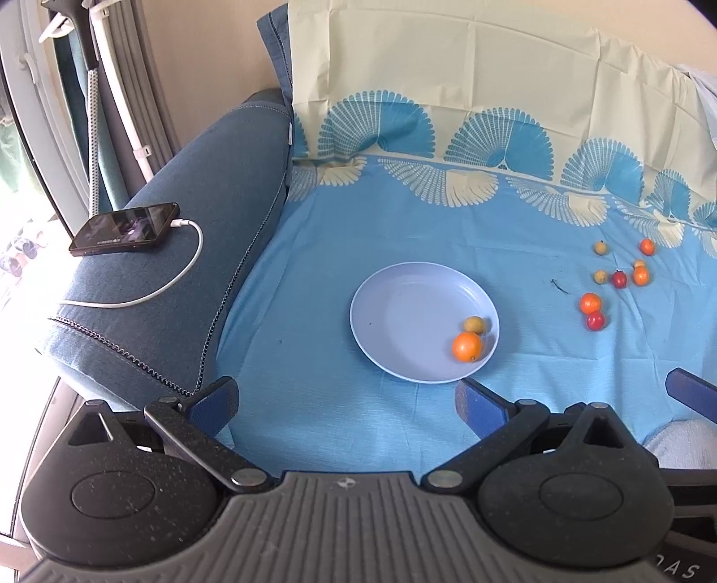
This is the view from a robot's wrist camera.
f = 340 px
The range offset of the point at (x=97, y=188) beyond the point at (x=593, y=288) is 108 mm.
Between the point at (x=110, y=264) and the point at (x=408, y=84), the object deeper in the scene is the point at (x=408, y=84).
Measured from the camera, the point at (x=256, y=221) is 511 mm away.
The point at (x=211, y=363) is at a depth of 378 mm.
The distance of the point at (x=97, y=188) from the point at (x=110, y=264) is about 459 mm.
